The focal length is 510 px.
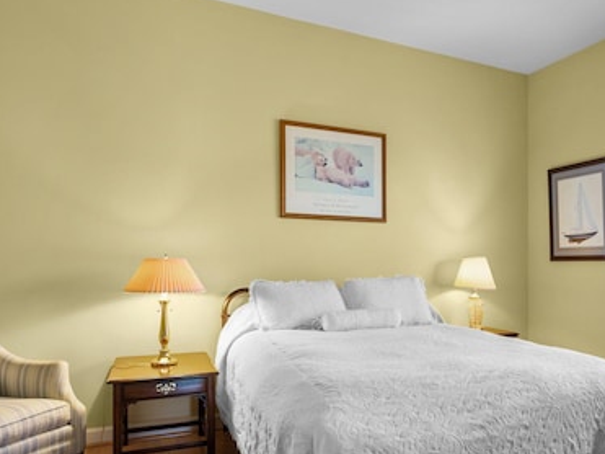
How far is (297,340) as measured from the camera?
278 cm

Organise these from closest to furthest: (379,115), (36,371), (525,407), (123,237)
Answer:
1. (525,407)
2. (36,371)
3. (123,237)
4. (379,115)

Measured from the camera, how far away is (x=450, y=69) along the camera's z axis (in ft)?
14.4

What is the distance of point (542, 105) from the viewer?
4427mm

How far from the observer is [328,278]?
3.91 meters

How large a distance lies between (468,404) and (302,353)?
2.97 feet

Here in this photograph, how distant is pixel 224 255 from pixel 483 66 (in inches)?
110

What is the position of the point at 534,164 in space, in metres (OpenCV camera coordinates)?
(2.14, -0.58, 4.51)

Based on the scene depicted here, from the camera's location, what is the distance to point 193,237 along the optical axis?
362cm

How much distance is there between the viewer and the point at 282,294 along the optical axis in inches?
131

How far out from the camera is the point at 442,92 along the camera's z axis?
434 centimetres

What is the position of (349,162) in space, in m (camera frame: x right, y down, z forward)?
(0.38, -0.49, 3.99)

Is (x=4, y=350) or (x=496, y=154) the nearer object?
(x=4, y=350)

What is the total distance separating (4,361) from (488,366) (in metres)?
2.51

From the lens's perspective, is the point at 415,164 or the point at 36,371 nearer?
the point at 36,371

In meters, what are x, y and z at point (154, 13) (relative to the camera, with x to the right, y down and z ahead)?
(-0.93, -1.37, 3.65)

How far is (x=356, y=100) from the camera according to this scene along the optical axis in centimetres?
407

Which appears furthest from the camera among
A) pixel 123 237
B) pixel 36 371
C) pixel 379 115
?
pixel 379 115

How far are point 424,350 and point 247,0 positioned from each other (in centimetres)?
268

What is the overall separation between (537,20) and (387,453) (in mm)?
3360

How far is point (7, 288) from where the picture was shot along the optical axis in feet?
10.8

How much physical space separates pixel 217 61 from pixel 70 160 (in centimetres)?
115

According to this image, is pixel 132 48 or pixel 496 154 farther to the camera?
pixel 496 154
